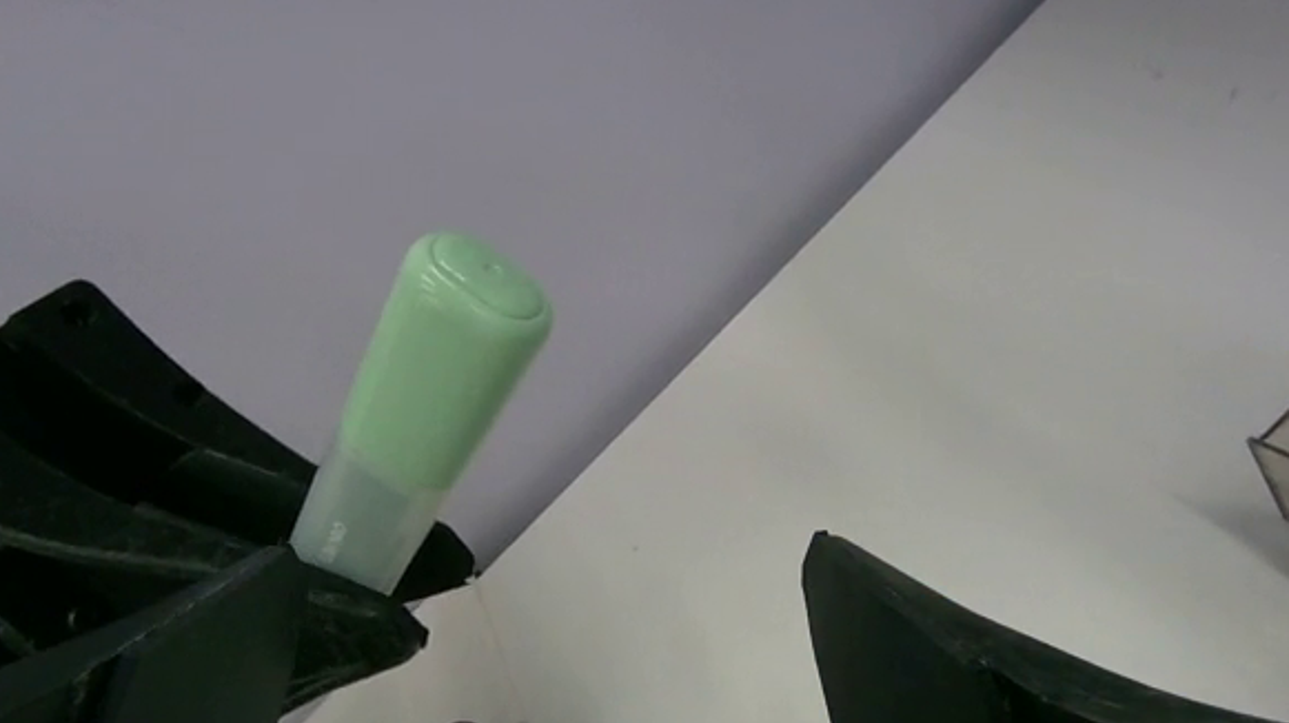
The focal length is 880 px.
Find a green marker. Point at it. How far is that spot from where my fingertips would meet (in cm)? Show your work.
Where the fingertips would meet: pixel (552, 559), depth ≈ 14.9 cm
Green marker: pixel (469, 318), depth ≈ 13.0 cm
Ahead = object depth - fingertip depth = 13.0 - 14.9 = -1.9 cm
Right of the fingertips ≈ -1.2 cm
Down from the fingertips ≈ -3.8 cm
Straight-line distance = √(ahead² + right² + down²) = √((-1.9)² + (-1.2)² + (-3.8)²) = 4.4 cm
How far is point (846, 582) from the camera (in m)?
0.13
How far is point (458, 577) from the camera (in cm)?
18.1
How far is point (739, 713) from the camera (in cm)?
47.1
